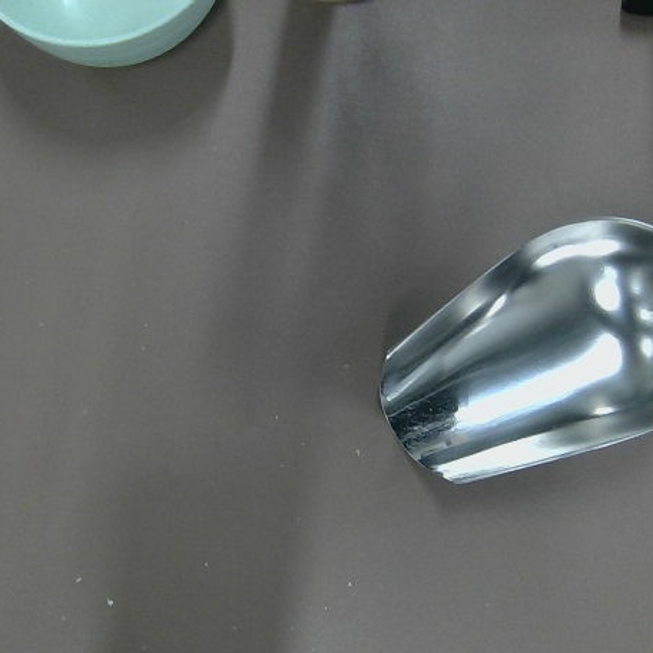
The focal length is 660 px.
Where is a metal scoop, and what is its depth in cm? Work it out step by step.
Pixel: (583, 342)
Opposite edges: (529, 242), (588, 449)
Span in the image = √((588 - 529)² + (449 - 242)²) = 215 px
True span ≈ 9.6 cm
Distance from the camera = focal length × true span / span in the image = 660 × 9.6 / 215 = 29.5 cm
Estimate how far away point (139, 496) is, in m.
0.332
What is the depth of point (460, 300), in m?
0.306
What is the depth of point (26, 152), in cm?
36.0
